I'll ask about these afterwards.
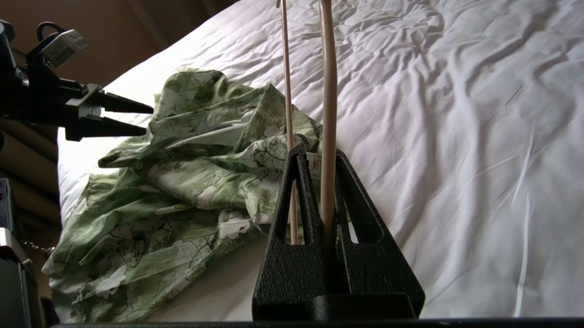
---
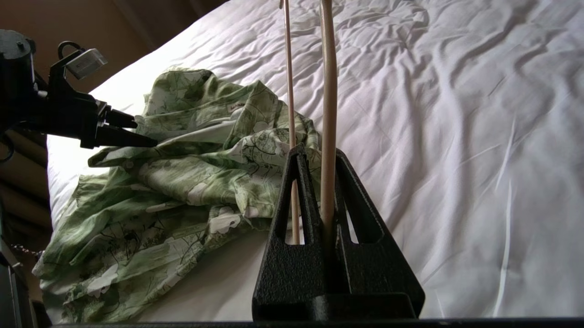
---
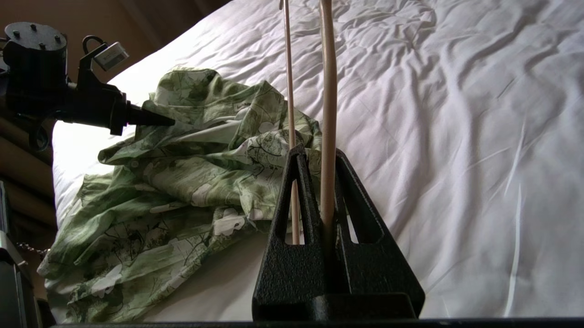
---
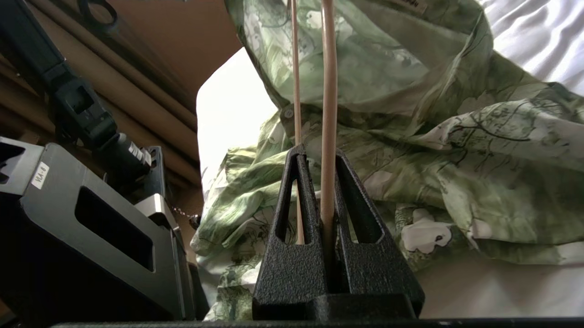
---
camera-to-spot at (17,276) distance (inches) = 11.0
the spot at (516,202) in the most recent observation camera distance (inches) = 9.6
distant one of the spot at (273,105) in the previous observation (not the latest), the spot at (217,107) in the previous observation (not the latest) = spot at (217,107) in the previous observation (not the latest)
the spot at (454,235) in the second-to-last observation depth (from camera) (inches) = 12.2
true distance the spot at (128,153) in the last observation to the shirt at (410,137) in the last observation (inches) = 23.1
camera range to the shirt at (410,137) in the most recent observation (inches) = 12.7
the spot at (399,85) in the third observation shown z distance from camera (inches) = 18.6
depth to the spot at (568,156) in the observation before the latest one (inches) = 12.7
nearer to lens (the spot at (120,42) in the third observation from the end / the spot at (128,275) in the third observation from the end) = spot at (128,275) in the third observation from the end
